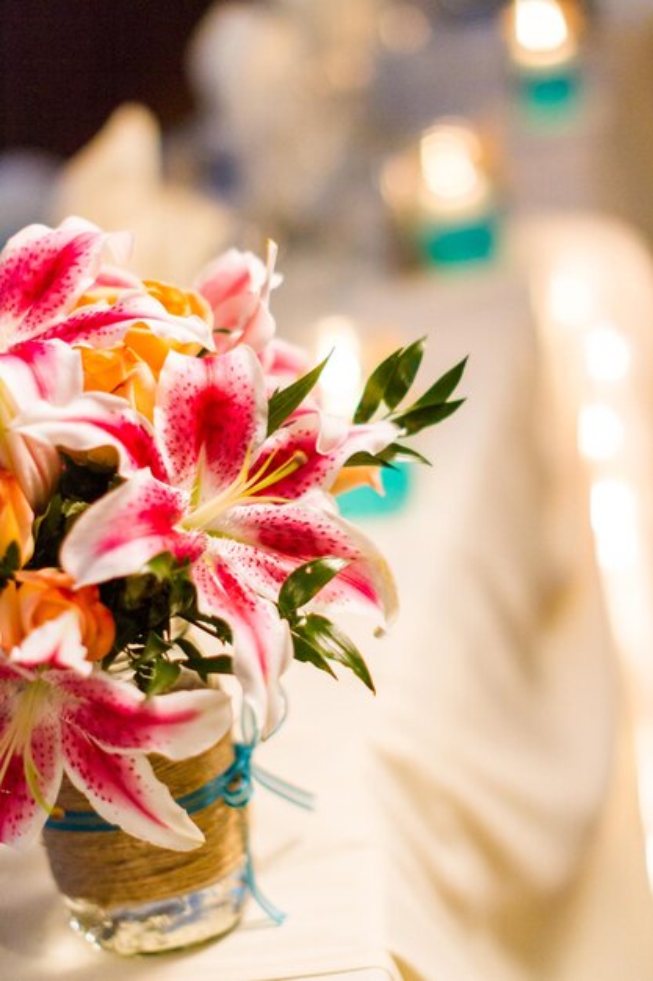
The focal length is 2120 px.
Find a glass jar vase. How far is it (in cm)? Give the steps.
Position in the image: (152, 875)
Edge pixels: (68, 906), (246, 820)
Size in pixels = √((246 - 68)² + (906 - 820)²) = 198 px
Real size ≈ 8.5 cm
Distance from the camera = focal length × real size / size in pixels = 2120 × 8.5 / 198 = 91.0 cm
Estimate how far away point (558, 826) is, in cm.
127.6
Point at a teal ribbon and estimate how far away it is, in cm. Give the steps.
Position in the image: (212, 792)
Edge pixels: (46, 823), (312, 795)
Size in pixels = √((312 - 46)² + (823 - 795)²) = 267 px
Real size ≈ 11.7 cm
Distance from the camera = focal length × real size / size in pixels = 2120 × 11.7 / 267 = 92.9 cm
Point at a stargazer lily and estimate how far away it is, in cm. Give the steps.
Position in the image: (223, 505)
Edge pixels: (88, 395), (386, 618)
Size in pixels = √((386 - 88)² + (618 - 395)²) = 372 px
Real size ≈ 14.4 cm
Distance from the camera = focal length × real size / size in pixels = 2120 × 14.4 / 372 = 82.1 cm
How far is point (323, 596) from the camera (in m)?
0.834
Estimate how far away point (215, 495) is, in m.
0.826
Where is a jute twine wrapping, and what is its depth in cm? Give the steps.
Position in the image: (140, 859)
Edge pixels: (55, 881), (243, 809)
Size in pixels = √((243 - 55)² + (881 - 809)²) = 201 px
Real size ≈ 8.6 cm
Distance from the camera = focal length × real size / size in pixels = 2120 × 8.6 / 201 = 90.7 cm
